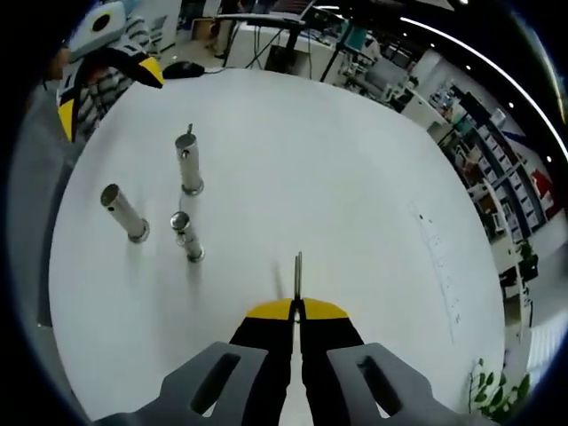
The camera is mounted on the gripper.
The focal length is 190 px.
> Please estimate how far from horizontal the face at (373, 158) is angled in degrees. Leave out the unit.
0
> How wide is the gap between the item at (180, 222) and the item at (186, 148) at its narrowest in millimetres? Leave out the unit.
53
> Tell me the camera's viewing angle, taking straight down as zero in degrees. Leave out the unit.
34
